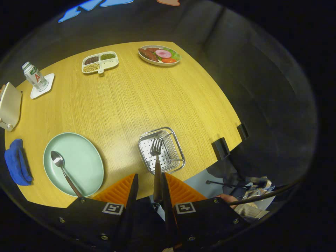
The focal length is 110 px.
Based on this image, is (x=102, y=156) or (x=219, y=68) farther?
(x=219, y=68)

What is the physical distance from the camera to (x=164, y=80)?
0.41 metres

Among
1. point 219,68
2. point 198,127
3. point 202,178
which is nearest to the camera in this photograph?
point 198,127

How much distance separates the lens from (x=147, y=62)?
435 mm

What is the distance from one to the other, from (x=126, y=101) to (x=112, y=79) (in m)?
0.13

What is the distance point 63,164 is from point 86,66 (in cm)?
43.5

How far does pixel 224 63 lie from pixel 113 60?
1.874 feet

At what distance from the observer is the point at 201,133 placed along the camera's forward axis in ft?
1.25

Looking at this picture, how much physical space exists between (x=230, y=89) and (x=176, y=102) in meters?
0.34

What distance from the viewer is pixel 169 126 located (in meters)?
0.35

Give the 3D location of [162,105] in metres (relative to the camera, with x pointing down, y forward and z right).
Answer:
(-0.081, 0.372, -0.017)

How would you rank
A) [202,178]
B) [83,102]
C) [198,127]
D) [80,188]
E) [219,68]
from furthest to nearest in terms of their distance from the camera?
1. [202,178]
2. [219,68]
3. [198,127]
4. [83,102]
5. [80,188]

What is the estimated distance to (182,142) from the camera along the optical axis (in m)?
0.34

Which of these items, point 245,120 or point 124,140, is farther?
point 245,120

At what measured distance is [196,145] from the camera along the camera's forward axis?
1.172 ft

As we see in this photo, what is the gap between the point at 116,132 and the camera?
29.3 cm

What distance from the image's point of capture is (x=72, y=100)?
0.879 ft

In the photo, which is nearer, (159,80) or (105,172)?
(105,172)

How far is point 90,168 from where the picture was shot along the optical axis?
22.2 centimetres

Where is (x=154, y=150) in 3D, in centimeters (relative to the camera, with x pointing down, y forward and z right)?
(7.6, 30.1, -3.5)

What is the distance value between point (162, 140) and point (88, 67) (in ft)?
1.47

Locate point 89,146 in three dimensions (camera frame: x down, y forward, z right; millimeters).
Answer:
(63, 234, -200)

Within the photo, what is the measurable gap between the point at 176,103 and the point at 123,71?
0.26 meters
